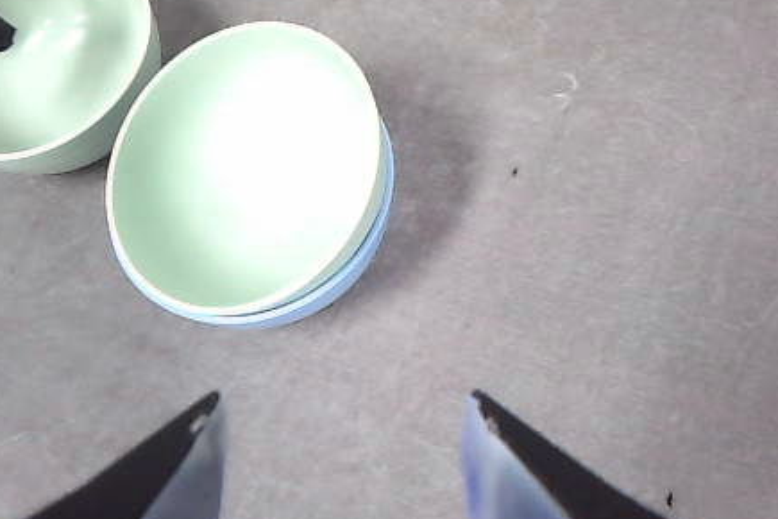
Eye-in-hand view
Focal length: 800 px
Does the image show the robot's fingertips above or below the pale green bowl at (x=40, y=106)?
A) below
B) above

A

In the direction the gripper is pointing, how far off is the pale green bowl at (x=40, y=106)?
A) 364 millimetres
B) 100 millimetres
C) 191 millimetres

A

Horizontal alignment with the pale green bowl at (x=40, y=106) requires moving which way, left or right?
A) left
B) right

A

